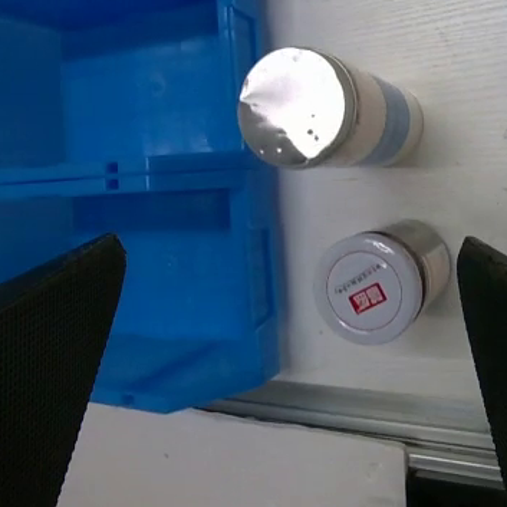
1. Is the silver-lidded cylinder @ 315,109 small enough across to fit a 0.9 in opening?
no
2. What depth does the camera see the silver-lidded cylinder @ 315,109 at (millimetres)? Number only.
260
